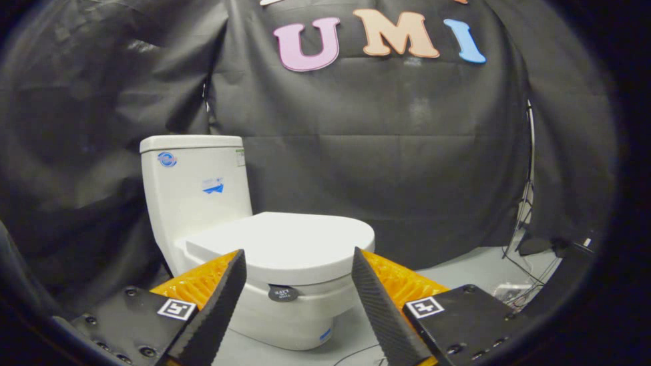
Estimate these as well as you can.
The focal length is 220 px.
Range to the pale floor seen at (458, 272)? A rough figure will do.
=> ~81 centimeters.
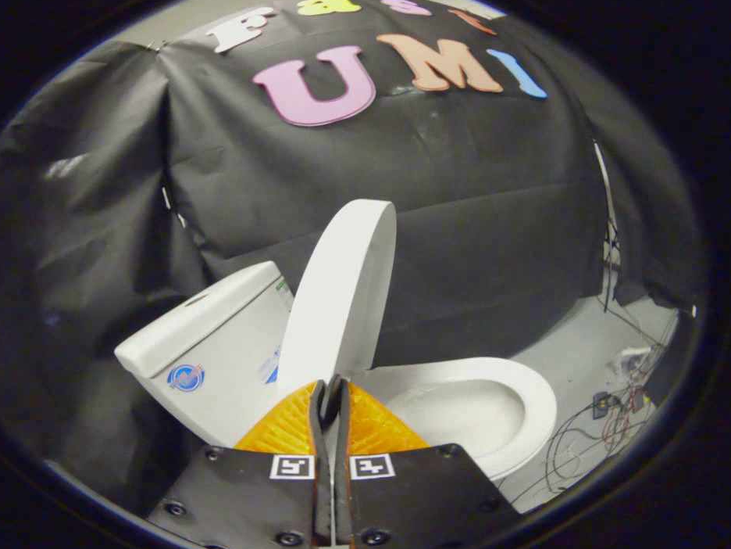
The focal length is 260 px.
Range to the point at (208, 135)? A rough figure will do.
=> ~51 centimeters.
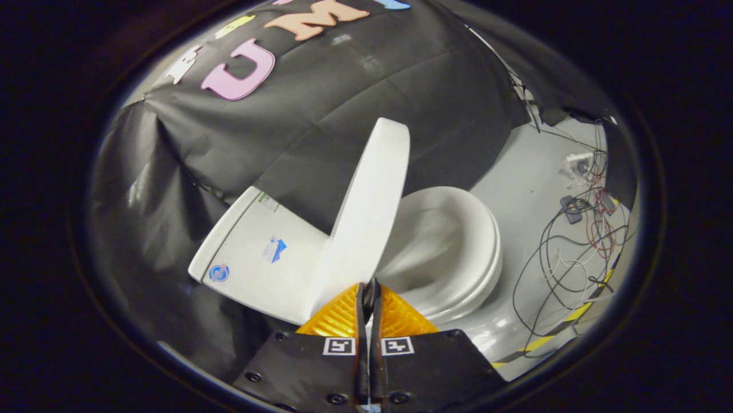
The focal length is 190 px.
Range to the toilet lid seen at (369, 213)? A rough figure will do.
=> ~13 centimeters.
